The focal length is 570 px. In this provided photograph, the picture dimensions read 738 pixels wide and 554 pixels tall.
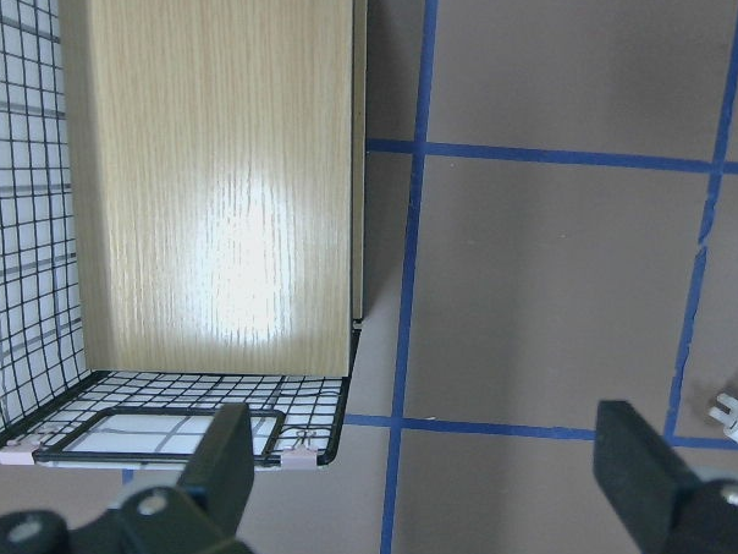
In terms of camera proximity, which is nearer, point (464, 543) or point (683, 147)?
point (683, 147)

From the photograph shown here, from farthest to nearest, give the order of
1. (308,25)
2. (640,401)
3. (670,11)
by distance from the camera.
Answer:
(640,401), (670,11), (308,25)

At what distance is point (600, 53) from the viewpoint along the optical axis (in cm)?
44.9

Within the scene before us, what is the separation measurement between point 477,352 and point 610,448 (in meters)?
0.353

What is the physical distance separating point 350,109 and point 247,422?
0.992 feet

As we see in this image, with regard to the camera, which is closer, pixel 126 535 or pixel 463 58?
pixel 126 535

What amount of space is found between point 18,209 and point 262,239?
16.7cm

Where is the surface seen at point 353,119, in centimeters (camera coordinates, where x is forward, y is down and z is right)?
(40.6, -11.3, -1.1)

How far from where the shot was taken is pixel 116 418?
38.7 cm

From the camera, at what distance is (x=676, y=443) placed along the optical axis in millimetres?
486

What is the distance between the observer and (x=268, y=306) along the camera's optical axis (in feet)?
1.385

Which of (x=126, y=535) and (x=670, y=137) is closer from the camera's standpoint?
(x=126, y=535)

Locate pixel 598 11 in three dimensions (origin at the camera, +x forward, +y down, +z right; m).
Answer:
(0.446, -0.211, 0.182)

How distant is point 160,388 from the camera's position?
1.398 feet

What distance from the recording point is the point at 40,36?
0.406m

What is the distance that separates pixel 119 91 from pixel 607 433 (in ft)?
1.290

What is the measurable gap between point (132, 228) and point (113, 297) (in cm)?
5.5

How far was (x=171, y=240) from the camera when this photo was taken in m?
0.412

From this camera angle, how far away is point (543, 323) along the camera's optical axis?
47.8cm

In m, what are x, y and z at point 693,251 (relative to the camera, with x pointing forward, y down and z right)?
(0.465, -0.021, 0.270)

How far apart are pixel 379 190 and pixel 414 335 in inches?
4.97

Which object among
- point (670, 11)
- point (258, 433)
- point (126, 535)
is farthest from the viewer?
point (670, 11)

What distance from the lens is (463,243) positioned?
471 millimetres
